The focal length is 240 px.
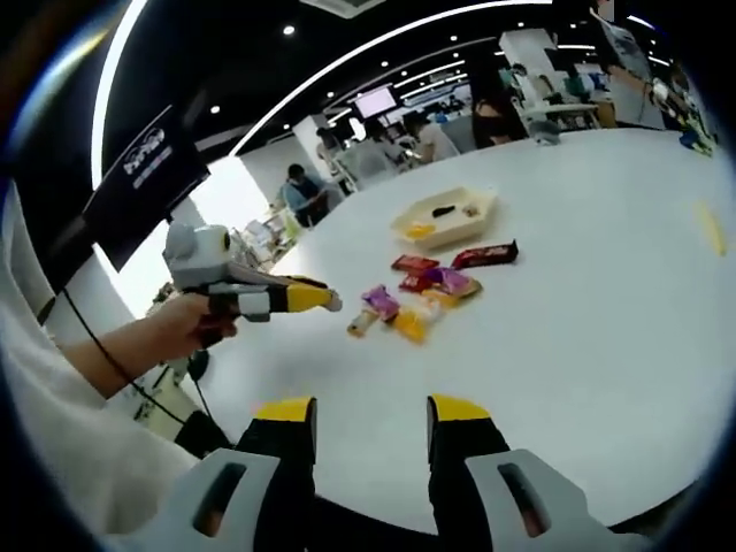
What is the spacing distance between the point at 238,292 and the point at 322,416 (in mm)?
154

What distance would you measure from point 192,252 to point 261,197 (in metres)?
5.155

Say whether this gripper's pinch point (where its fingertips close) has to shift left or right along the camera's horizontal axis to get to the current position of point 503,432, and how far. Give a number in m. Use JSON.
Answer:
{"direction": "right", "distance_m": 0.085}

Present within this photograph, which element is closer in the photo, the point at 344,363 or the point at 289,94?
the point at 344,363

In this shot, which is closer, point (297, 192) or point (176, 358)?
point (176, 358)

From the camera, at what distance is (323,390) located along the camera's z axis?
0.843ft

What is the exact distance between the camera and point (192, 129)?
2.494 meters

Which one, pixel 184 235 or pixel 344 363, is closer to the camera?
pixel 184 235

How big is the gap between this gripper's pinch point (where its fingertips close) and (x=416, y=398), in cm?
9.0

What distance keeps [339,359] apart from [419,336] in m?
0.103

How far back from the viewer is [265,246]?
4074 mm

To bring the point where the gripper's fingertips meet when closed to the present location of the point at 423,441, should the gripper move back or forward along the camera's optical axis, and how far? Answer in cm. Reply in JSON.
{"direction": "forward", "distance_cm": 3.5}

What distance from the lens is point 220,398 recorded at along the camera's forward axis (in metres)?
0.333

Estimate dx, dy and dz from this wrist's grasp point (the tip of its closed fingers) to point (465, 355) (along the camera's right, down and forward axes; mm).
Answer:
(75, 11, 82)

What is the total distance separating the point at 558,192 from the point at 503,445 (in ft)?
1.564

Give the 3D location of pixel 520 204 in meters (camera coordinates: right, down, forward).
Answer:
(0.273, -0.150, 0.372)

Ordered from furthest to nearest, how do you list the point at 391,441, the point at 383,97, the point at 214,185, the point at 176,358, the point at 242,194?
the point at 242,194, the point at 214,185, the point at 383,97, the point at 176,358, the point at 391,441

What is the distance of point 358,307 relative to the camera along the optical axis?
14.24 inches

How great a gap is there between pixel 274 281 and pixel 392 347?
14.9 cm

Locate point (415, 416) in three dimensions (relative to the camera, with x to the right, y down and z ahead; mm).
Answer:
(37, 112, 184)

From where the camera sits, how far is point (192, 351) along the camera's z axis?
0.749 feet

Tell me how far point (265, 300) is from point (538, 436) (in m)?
0.266

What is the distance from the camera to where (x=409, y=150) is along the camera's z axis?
191.8 cm

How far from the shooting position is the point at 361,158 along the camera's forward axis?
184.6cm

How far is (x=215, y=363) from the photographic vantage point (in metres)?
0.446

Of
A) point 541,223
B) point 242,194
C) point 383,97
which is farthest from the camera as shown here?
point 242,194

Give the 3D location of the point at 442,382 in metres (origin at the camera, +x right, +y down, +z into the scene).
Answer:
(0.062, 0.087, 0.200)
